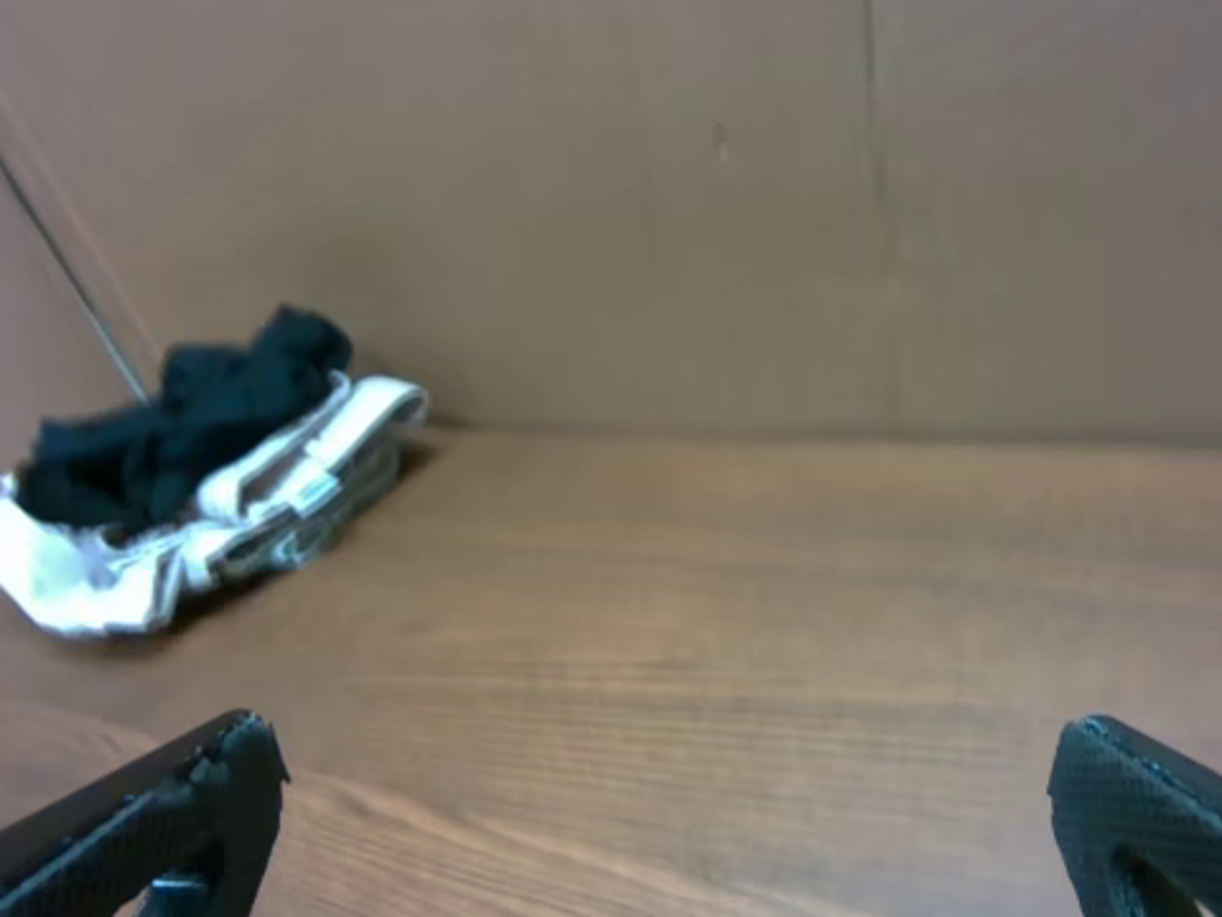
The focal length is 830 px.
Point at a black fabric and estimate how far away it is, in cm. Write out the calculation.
Location: (120, 462)
Edge pixels: (32, 515), (345, 336)
Span in pixels = √((345 − 32)² + (515 − 336)²) = 361 px
Physical span ≈ 26.0 cm
Distance from the camera = focal length × physical span / span in pixels = 830 × 26.0 / 361 = 59.8 cm
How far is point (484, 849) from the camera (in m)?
0.394
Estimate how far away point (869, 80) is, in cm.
49.5
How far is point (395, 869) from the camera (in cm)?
39.3
